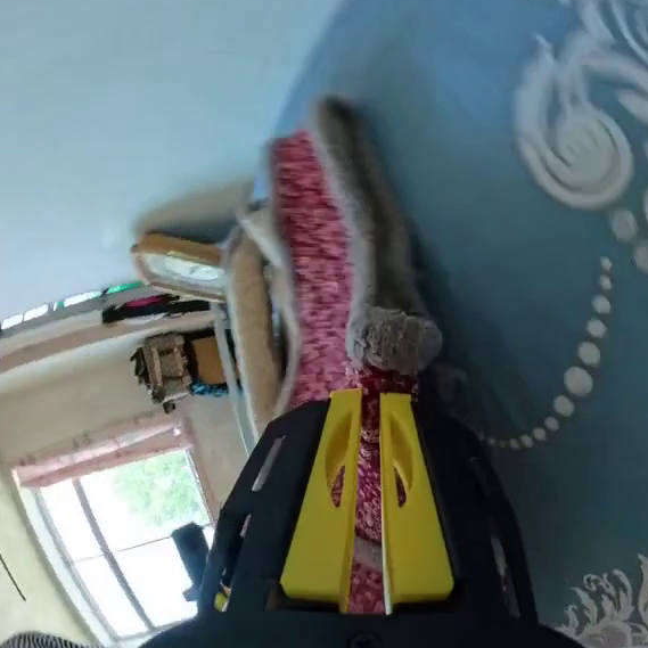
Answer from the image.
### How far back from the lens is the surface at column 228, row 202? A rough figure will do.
Approximately 82 centimeters.

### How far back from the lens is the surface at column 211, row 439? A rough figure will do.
Approximately 317 centimeters.

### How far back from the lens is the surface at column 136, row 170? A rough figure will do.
Approximately 58 centimeters.

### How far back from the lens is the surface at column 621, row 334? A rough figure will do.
Approximately 12 centimeters.

